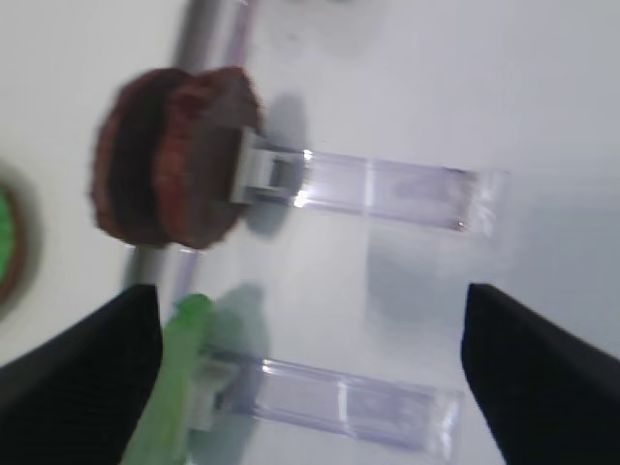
Point (478, 84) has a depth from the camera of 250 millimeters.
Given point (56, 441) and the counter near (504, 87), the farther one from the lens is the counter near (504, 87).
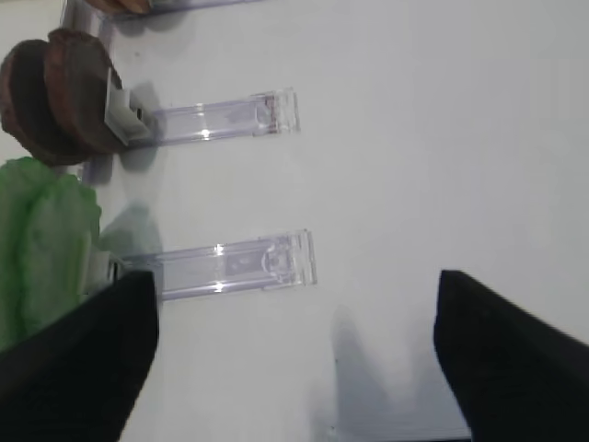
Point (568, 159) has a depth from the camera of 321 millimeters.
Given point (63, 223) and point (510, 176), the farther one from the lens is point (510, 176).
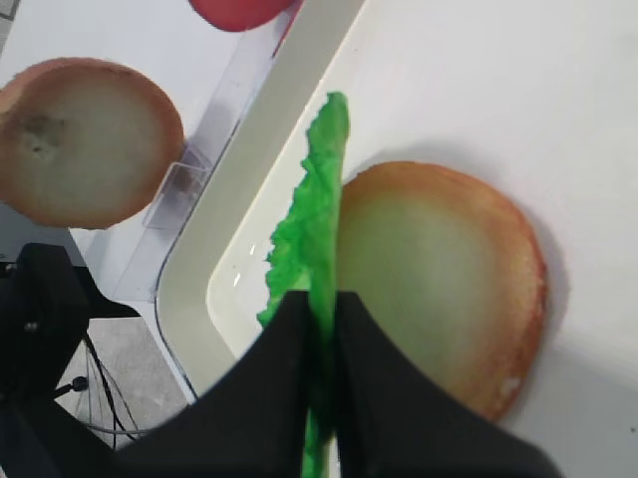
Point (558, 241) has a depth from the camera of 153 millimeters.
Given point (445, 396) and point (159, 378), the farther one from the lens is point (159, 378).
